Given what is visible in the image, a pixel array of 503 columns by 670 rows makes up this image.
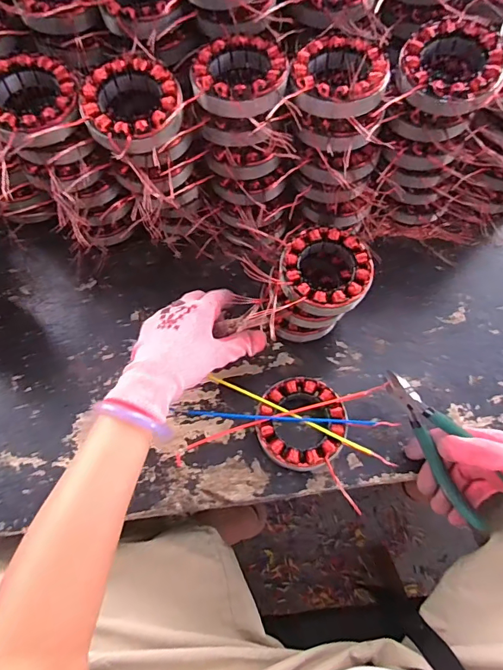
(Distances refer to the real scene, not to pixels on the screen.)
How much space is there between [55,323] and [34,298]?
4.4 cm

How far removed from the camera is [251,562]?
0.911 m

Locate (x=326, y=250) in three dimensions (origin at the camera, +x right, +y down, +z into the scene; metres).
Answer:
(0.076, -0.086, 0.436)

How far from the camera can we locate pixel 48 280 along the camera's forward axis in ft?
1.728

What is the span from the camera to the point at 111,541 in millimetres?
320

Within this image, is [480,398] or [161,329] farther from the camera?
[480,398]

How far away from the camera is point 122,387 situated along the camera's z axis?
355 mm

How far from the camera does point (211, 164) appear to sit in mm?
444

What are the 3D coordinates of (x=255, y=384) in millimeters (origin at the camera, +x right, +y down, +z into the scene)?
(4, 53, 465)

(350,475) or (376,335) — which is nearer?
(350,475)

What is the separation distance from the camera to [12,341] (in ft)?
1.616

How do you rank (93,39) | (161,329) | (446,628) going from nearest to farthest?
(161,329) → (93,39) → (446,628)

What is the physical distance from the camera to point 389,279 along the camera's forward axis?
0.509m

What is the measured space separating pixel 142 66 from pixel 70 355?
30.1cm

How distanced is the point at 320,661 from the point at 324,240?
0.436m

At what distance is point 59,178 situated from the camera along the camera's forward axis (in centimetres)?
42.1

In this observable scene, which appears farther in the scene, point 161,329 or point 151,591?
point 151,591

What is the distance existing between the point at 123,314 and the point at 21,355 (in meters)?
0.121

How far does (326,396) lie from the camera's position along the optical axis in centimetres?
42.4

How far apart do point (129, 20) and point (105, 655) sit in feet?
1.929

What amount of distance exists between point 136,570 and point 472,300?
47.1 cm

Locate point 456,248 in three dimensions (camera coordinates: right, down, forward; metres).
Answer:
(0.247, -0.104, 0.519)

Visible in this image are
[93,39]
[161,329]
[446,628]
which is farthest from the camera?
[446,628]
